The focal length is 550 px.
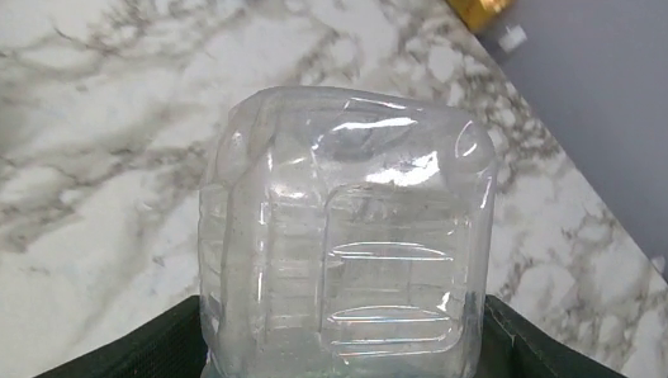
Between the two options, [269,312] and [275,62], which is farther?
[275,62]

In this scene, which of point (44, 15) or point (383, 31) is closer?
point (44, 15)

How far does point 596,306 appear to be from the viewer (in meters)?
0.573

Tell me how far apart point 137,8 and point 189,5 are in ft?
0.151

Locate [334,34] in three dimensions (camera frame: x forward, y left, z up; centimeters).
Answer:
(58.1, -0.1, 15.7)

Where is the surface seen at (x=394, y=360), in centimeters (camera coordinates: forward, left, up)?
(11.5, -1.3, -3.7)

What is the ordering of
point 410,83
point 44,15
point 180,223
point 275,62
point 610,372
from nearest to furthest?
point 610,372 → point 180,223 → point 44,15 → point 275,62 → point 410,83

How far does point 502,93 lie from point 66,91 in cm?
45.6

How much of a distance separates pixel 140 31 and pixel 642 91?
1.703 ft

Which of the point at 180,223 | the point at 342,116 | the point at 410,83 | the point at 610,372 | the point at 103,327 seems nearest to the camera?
the point at 610,372

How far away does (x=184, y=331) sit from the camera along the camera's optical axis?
4.77 inches

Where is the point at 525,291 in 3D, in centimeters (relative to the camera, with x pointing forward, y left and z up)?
(54.2, -19.5, -10.4)

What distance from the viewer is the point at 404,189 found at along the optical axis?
0.127 metres

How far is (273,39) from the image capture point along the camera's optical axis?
1.794 ft

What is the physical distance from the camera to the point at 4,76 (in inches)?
17.10

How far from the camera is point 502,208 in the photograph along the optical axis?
57.7cm

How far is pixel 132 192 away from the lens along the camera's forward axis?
43.3cm

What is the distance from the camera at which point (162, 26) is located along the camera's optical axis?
1.660 ft

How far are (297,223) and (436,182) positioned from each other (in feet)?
0.115

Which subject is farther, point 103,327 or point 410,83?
point 410,83

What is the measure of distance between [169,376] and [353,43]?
513 mm

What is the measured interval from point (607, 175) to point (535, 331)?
64.1 centimetres

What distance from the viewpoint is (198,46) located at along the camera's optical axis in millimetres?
512
